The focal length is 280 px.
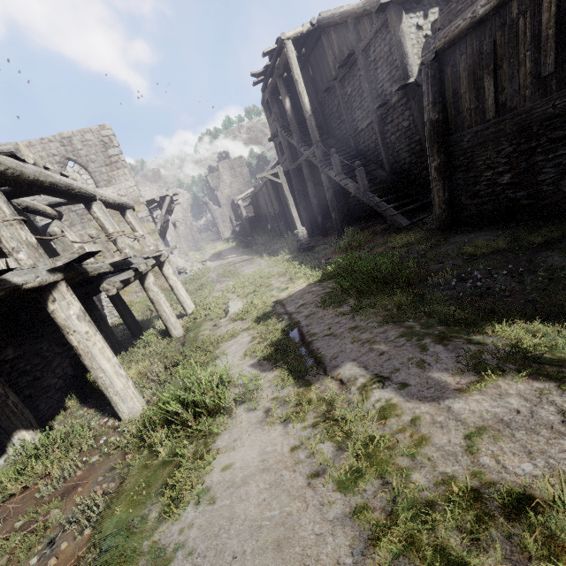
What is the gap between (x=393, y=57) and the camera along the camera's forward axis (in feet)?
37.2

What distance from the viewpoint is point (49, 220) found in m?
17.5

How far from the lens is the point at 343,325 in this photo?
16.0 ft

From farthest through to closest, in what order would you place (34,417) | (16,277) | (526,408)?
(34,417)
(16,277)
(526,408)

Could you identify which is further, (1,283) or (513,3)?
(513,3)

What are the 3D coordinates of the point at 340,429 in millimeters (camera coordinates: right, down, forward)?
(548, 1384, 2676)

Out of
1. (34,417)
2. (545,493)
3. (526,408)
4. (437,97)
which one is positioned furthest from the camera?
(437,97)

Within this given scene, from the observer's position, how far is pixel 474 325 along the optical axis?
350 cm

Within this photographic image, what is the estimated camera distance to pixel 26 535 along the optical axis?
10.3 ft

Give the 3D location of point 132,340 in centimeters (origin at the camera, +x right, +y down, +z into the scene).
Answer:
(-556, 214, 1044)

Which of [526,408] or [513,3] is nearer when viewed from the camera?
[526,408]

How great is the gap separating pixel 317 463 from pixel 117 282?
594cm

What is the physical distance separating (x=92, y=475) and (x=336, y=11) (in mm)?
18805

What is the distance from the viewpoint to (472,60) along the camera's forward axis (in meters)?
6.71

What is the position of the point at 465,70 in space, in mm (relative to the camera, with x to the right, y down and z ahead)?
(4479, -5217, 6941)

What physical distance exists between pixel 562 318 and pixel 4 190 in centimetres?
1152

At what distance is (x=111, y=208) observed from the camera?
9289 millimetres

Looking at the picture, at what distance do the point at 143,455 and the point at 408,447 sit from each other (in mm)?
3133

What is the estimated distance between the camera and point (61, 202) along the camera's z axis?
388 inches

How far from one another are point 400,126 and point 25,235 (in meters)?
13.4

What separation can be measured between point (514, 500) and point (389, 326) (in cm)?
265

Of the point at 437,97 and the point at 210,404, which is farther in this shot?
the point at 437,97

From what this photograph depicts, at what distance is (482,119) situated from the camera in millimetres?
6934
